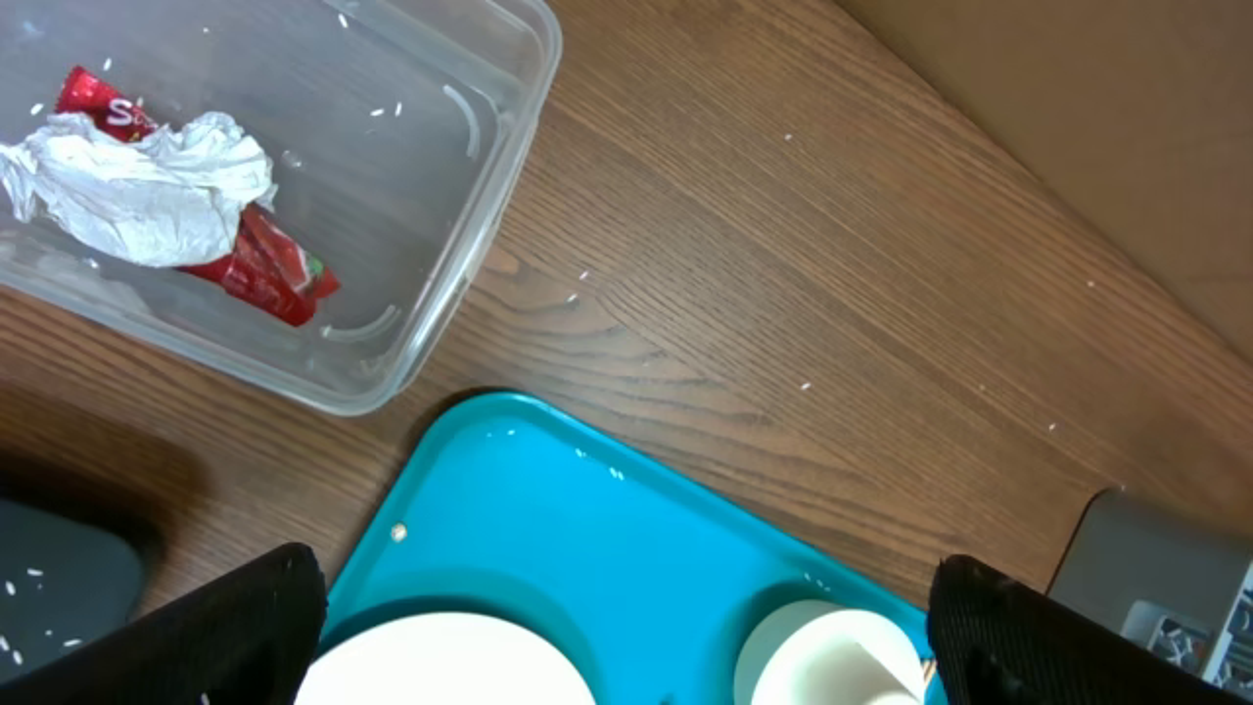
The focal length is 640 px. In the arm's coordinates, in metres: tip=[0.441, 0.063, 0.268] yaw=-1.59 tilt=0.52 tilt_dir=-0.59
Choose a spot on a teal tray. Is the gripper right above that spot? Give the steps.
Teal tray: at (568, 539)
Going straight down, the gripper lands at: (482, 404)
Offset right in the image ≈ 0.051 m
Offset up in the image ≈ -0.081 m
Image right, in the arm's axes = (cos(yaw), sin(yaw)) = (cos(-1.59), sin(-1.59)) = (-0.019, -1.000)
Image up, in the arm's axes = (-sin(yaw), cos(yaw)) = (1.000, -0.019)
Move = offset right × image right + offset up × image up = 0.051 × (-0.019, -1.000) + (-0.081) × (1.000, -0.019) = (-0.082, -0.049) m
Goal = tip + move = (0.441, 0.063) + (-0.082, -0.049) = (0.359, 0.014) m
Distance to move = √((-0.082)² + (-0.049)²) = 0.096 m
Lined up (within 0.02 m)? 0.096 ≥ 0.02, so no
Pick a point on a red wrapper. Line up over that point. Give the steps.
Red wrapper: at (271, 275)
Going straight down, the gripper lands at: (482, 404)
Offset right in the image ≈ -0.098 m
Offset up in the image ≈ 0.064 m
Image right, in the arm's axes = (cos(yaw), sin(yaw)) = (cos(-1.59), sin(-1.59)) = (-0.019, -1.000)
Image up, in the arm's axes = (-sin(yaw), cos(yaw)) = (1.000, -0.019)
Move = offset right × image right + offset up × image up = -0.098 × (-0.019, -1.000) + 0.064 × (1.000, -0.019) = (0.066, 0.097) m
Goal = tip + move = (0.441, 0.063) + (0.066, 0.097) = (0.507, 0.160) m
Distance to move = √(0.066² + 0.097²) = 0.117 m
Lined up already (within 0.02 m)? 0.117 ≥ 0.02, so no
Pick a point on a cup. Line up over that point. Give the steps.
Cup: at (829, 655)
Going straight down, the gripper lands at: (482, 404)
Offset right in the image ≈ 0.191 m
Offset up in the image ≈ -0.143 m
Image right, in the arm's axes = (cos(yaw), sin(yaw)) = (cos(-1.59), sin(-1.59)) = (-0.019, -1.000)
Image up, in the arm's axes = (-sin(yaw), cos(yaw)) = (1.000, -0.019)
Move = offset right × image right + offset up × image up = 0.191 × (-0.019, -1.000) + (-0.143) × (1.000, -0.019) = (-0.147, -0.188) m
Goal = tip + move = (0.441, 0.063) + (-0.147, -0.188) = (0.294, -0.125) m
Distance to move = √((-0.147)² + (-0.188)²) = 0.239 m
Lined up already (within 0.02 m)? 0.239 ≥ 0.02, so no
